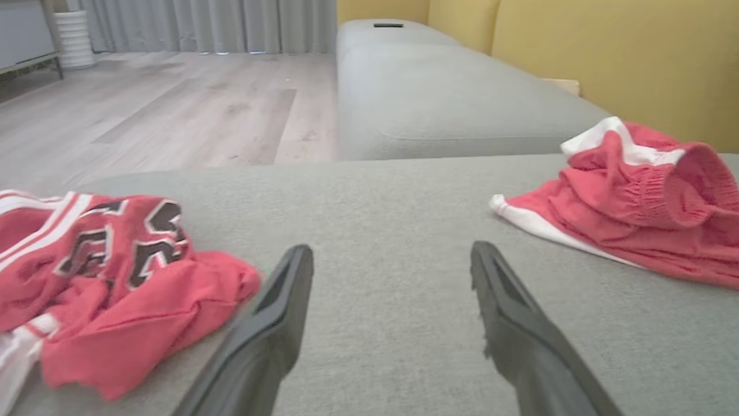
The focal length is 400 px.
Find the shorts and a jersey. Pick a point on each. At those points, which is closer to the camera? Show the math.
Shorts: at (668, 212), depth ≈ 28.2 cm
Jersey: at (69, 276), depth ≈ 23.8 cm
Depths: 23.8 < 28.2
Answer: jersey
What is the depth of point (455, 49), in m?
1.448
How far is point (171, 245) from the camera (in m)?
0.259
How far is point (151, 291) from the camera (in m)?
0.218
